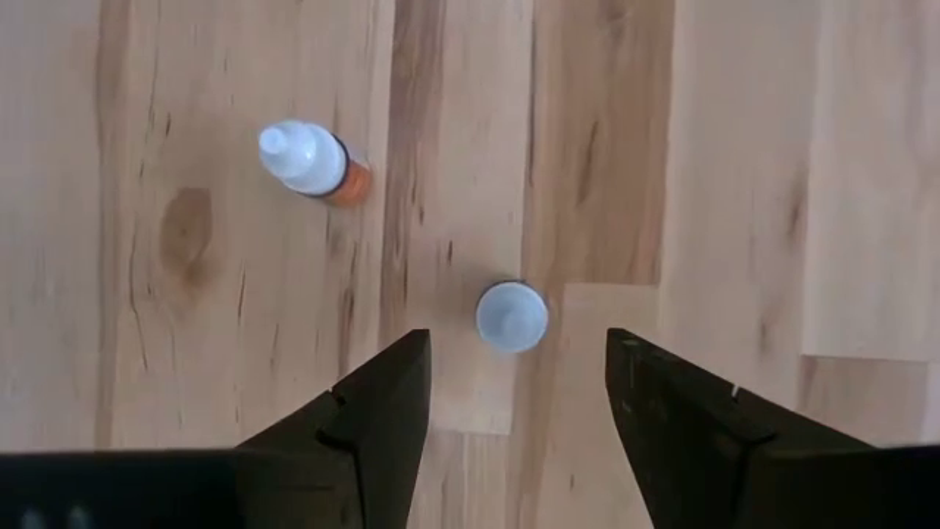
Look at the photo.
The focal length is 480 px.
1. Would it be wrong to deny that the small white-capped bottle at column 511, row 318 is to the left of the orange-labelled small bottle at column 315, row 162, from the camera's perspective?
no
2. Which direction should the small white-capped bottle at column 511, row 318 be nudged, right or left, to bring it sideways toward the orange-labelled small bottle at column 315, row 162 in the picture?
left
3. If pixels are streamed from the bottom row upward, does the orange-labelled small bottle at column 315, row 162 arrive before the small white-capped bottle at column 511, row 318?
no
